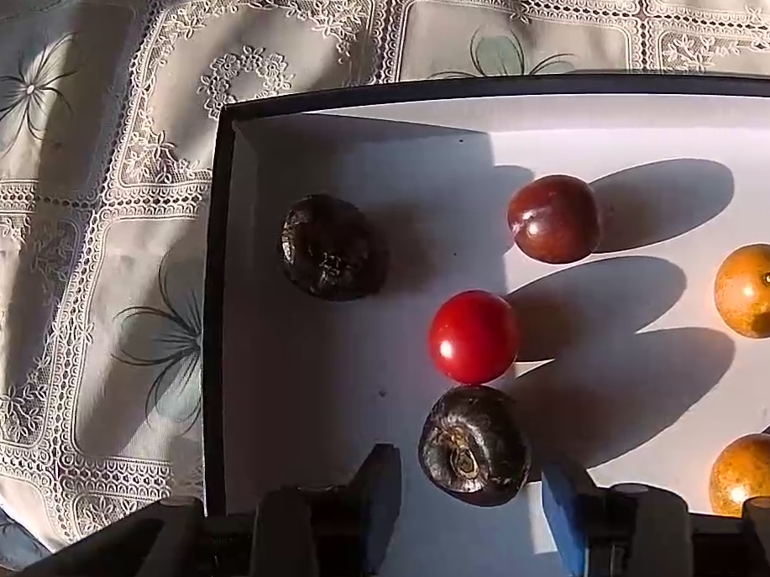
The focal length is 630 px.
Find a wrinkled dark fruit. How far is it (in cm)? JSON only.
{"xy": [474, 444], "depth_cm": 21.2}
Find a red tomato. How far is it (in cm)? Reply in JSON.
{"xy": [471, 335], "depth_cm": 22.3}
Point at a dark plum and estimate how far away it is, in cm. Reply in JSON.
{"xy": [552, 217], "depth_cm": 23.1}
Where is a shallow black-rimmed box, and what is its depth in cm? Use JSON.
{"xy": [218, 303], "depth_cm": 22.3}
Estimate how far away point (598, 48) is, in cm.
30.0
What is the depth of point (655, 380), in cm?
24.5
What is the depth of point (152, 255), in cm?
25.0
